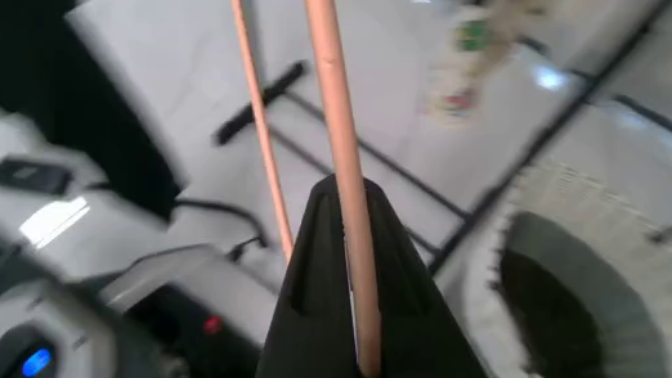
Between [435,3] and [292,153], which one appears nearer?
[292,153]

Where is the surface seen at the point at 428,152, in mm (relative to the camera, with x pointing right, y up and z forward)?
(273, 111, 1279)

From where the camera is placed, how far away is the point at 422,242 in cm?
112.9

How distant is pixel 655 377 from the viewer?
0.753 metres

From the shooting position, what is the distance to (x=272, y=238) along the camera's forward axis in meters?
1.125

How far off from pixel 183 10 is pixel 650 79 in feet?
5.068

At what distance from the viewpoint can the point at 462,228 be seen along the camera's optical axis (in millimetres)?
1140

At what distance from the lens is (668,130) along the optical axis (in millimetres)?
1339

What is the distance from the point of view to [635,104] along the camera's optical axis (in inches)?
53.56

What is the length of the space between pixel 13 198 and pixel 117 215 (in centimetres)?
31.9

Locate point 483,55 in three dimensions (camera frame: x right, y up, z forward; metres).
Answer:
(0.190, 0.173, 0.555)

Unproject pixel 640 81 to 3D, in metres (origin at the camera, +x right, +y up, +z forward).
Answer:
(0.917, 0.325, 1.311)

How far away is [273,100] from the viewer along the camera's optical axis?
1.328 m

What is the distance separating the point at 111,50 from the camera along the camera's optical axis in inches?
54.82

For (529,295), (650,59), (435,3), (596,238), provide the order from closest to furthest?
(596,238) < (529,295) < (650,59) < (435,3)

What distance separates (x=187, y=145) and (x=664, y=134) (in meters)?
1.472

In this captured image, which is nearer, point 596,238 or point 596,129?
point 596,238

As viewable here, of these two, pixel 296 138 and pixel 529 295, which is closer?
pixel 529 295

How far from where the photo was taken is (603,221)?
2.567 ft

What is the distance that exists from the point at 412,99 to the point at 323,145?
339 millimetres

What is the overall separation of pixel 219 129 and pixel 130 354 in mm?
980

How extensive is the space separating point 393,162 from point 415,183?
9.0 centimetres

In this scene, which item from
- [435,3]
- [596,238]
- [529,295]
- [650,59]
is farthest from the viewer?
[435,3]
